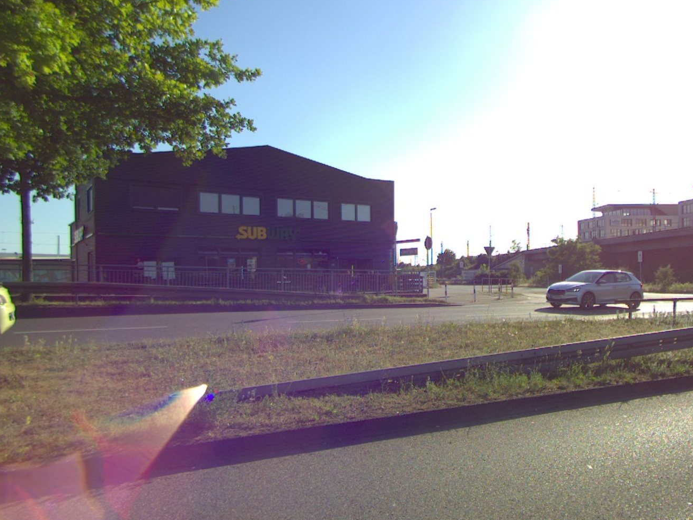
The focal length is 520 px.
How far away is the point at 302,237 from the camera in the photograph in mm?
31554

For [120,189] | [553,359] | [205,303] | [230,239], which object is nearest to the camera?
[553,359]

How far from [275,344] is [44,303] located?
4.22 meters

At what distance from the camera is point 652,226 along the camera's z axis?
68.7m

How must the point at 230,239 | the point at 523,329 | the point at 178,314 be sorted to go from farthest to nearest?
the point at 230,239
the point at 178,314
the point at 523,329

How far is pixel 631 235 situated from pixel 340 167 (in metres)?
57.9

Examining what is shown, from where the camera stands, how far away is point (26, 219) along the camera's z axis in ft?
50.0

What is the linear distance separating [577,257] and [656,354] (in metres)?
68.7

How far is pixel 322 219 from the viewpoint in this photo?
32.2m

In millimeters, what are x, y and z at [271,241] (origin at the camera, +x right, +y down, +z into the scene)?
(-4296, -1037, 30383)

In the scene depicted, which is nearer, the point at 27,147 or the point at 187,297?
the point at 27,147

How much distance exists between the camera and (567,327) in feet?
34.9

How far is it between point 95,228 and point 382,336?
808 inches

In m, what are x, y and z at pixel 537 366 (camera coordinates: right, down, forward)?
(2.45, 1.31, 6.56)

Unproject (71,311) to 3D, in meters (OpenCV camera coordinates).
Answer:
(-4.93, 0.88, 9.56)

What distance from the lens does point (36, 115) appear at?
6.81m

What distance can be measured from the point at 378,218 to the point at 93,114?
28.3 m

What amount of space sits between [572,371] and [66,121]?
7.41m

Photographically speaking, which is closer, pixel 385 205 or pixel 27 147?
pixel 27 147

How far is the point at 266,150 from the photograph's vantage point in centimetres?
3019

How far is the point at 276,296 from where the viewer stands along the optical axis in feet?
57.7

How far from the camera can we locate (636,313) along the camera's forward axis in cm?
1449

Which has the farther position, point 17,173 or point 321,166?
point 321,166
